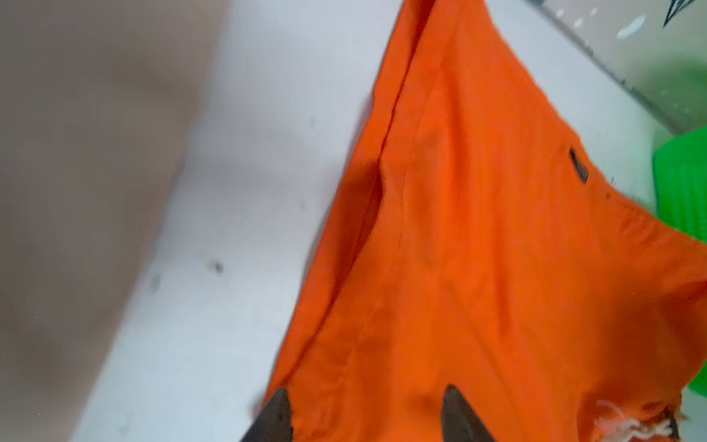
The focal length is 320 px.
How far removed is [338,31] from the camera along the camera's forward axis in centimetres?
18.9

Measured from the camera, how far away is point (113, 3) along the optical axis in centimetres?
13.2

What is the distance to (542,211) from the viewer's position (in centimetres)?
27.2

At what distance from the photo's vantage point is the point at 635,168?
15.29 inches

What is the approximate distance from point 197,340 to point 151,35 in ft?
0.408

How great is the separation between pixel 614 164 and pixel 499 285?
251mm

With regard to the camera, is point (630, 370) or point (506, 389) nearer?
point (506, 389)

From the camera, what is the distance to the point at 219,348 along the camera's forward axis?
147mm

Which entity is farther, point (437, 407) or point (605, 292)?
point (605, 292)

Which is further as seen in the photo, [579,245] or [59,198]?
[579,245]

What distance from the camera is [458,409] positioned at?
0.268ft

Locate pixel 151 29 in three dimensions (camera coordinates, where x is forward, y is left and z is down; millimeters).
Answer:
(140, 87, -77)

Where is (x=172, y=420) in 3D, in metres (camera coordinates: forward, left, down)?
(0.137, 0.075, 0.078)

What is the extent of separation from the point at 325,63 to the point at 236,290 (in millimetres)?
125

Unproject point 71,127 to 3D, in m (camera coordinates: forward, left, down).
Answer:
(0.123, 0.105, -0.033)

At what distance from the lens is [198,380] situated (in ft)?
0.467

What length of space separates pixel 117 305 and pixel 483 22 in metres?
0.270

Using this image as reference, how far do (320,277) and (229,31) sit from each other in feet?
0.401

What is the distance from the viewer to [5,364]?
0.113 meters

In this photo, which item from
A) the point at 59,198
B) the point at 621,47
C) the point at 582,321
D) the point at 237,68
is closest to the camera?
the point at 59,198

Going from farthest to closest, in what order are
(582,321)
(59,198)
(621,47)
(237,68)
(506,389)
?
(621,47) > (582,321) > (506,389) > (237,68) > (59,198)

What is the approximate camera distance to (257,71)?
16.4 cm
